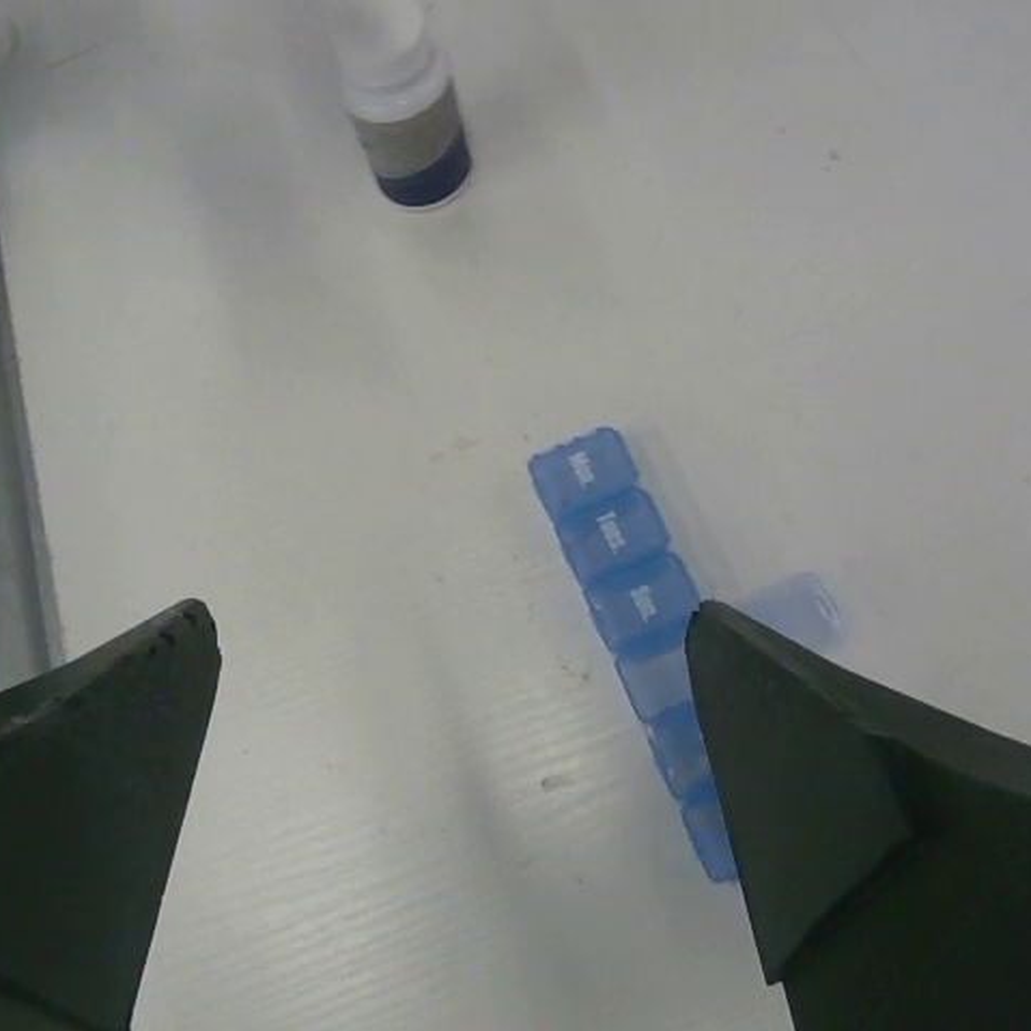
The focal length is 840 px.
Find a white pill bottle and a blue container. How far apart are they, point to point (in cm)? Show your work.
White pill bottle: at (394, 65), depth: about 34.3 cm
Blue container: at (618, 532), depth: about 32.2 cm
Offset in the image plane: about 21.2 cm
Depth offset = 34.3 - 32.2 = 2.1 cm
Straight-line distance = sqrt(offset in the image plane^2 + depth offset^2) = sqrt(21.2^2 + 2.1^2) = 21.3 cm
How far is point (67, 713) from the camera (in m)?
0.102
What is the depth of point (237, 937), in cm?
32.3
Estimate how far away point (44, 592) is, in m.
0.389
